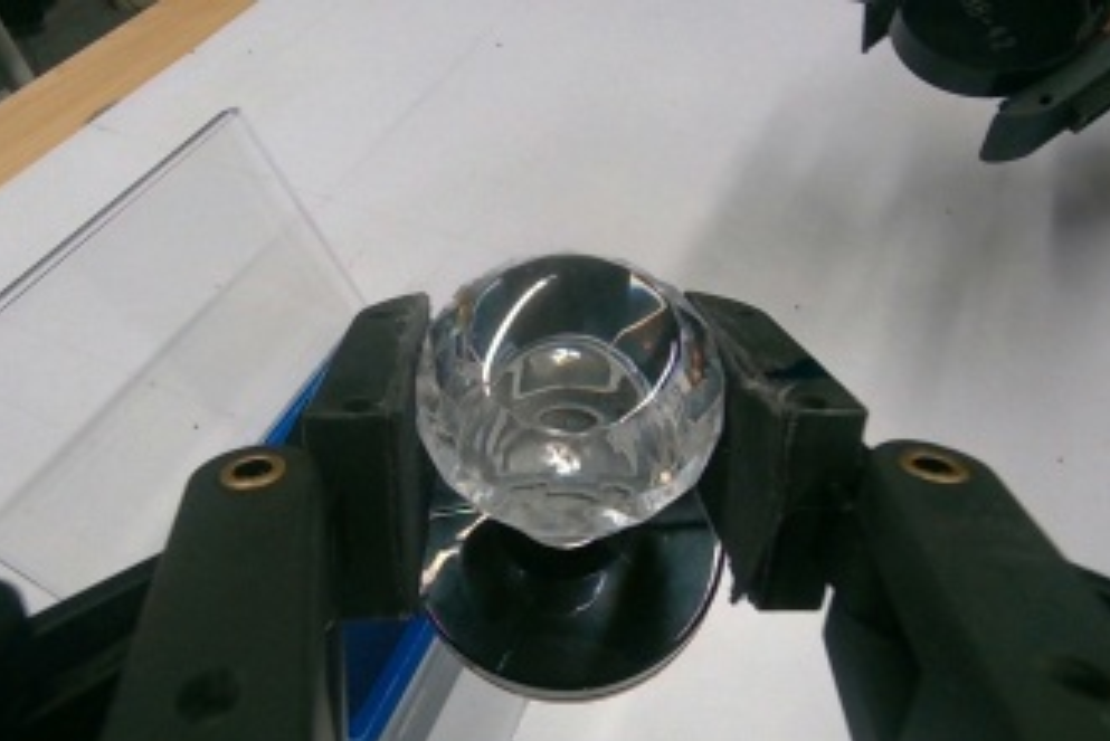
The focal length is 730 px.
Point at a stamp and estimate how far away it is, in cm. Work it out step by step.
Pixel: (568, 404)
Edge pixels: (570, 256), (570, 699)
Apparent size = 699 - 256 = 443 px
Physical size ≈ 6.4 cm
Depth = focal length · physical size / apparent size = 730 · 6.4 / 443 = 10.5 cm
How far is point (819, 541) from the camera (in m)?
0.085
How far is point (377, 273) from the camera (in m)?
0.309
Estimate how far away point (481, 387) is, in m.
0.098
